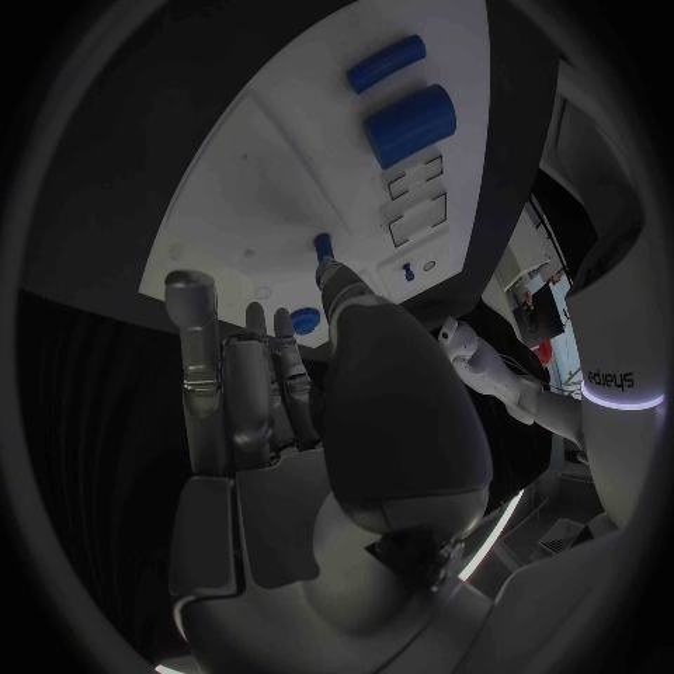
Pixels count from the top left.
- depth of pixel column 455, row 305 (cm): 53.7
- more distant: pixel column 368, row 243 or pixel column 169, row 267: pixel column 368, row 243
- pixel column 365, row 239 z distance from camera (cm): 21.2
